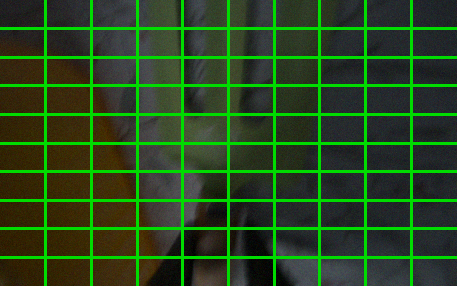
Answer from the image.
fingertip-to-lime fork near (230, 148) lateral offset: right 3 mm
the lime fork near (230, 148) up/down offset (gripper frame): up 51 mm
